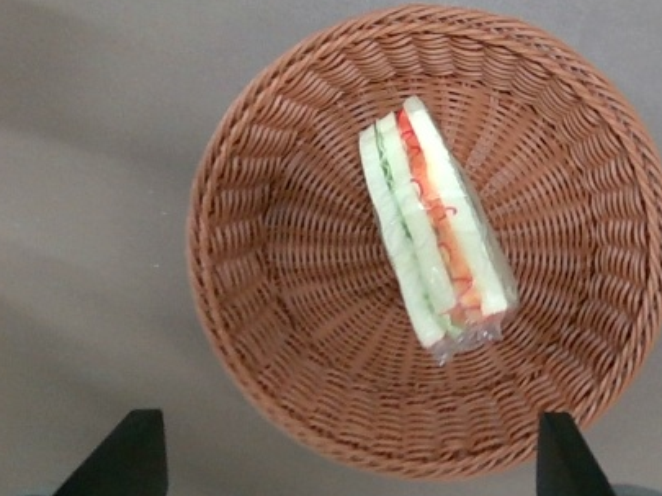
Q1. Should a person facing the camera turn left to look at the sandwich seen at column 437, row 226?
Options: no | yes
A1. yes

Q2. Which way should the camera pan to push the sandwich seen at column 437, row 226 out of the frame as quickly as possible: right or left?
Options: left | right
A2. left

